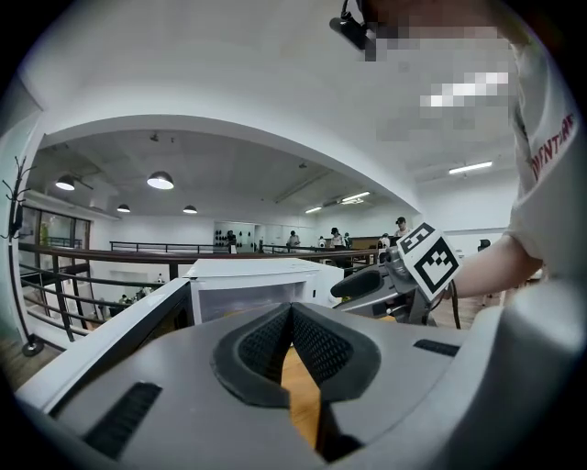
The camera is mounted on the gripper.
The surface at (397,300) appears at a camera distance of 0.14m.
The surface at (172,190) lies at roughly 4.30m from the camera.
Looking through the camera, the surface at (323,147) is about 1.50m away.
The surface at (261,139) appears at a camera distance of 1.24m.
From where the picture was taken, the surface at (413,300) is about 0.13m away.
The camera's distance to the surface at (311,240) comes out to 6.04m.
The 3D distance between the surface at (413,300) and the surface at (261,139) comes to 1.60m.
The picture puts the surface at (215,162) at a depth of 3.35m.
